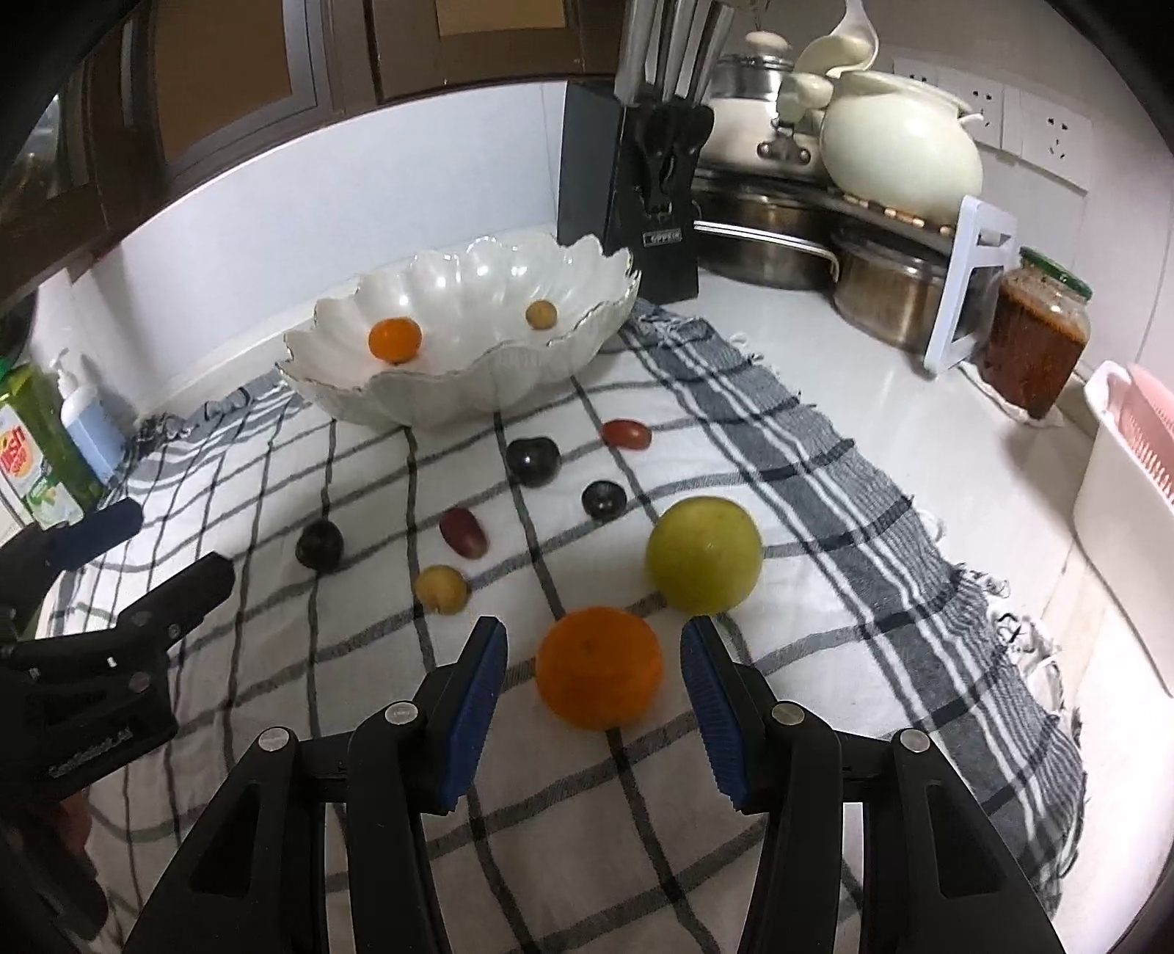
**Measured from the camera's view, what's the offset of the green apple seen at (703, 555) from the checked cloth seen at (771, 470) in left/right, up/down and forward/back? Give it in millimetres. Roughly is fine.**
left: 58 millimeters, down: 38 millimeters, back: 75 millimeters

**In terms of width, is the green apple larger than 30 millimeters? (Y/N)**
Y

